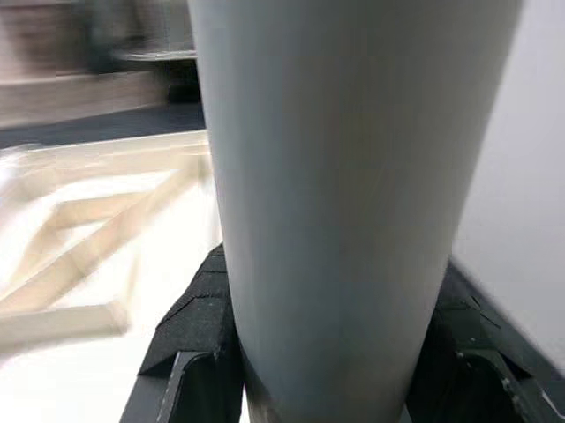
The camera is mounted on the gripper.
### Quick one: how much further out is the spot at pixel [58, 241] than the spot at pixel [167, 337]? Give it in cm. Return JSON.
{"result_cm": 27.8}

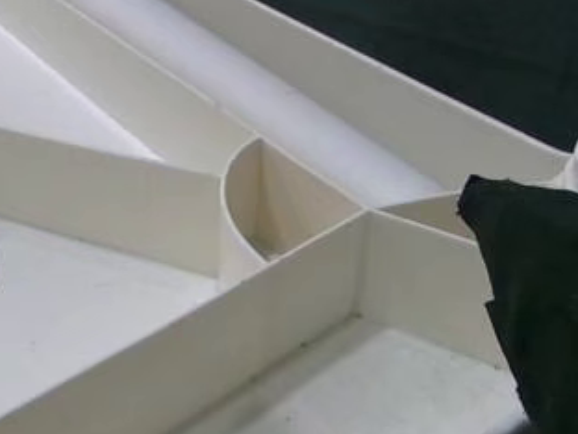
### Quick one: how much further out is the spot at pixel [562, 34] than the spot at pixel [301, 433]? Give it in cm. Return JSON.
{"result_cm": 19.1}

